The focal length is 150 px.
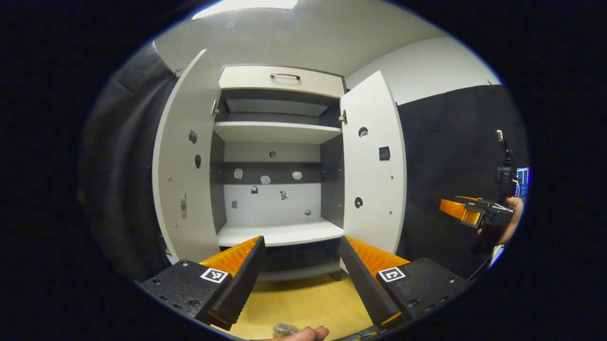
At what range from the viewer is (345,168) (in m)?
0.576

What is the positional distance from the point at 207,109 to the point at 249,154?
15.87 inches

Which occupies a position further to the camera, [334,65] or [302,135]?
[334,65]

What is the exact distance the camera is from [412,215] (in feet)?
2.600

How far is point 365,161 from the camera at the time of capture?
46.4 centimetres

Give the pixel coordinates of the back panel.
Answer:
(270,196)

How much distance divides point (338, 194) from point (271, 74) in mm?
639

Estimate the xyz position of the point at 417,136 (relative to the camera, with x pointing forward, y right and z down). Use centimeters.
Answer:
(80.6, 80.3, -28.7)

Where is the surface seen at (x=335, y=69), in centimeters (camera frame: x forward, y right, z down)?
(174.9, 50.5, -176.8)

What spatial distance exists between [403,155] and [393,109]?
0.151 m

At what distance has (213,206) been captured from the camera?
49.9cm

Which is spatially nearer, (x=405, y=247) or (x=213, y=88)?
(x=213, y=88)

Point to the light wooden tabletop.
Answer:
[308,303]

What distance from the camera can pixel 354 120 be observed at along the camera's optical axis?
508mm

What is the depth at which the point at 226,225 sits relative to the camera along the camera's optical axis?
0.631 m

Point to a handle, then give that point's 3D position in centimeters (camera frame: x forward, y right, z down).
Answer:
[284,76], at (48.2, -7.0, -43.2)

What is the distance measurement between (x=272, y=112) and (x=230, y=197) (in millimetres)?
558

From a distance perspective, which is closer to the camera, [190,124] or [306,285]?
[190,124]

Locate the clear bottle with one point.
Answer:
(284, 328)

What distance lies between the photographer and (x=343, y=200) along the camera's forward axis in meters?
0.608

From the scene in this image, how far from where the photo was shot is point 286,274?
1.690 ft
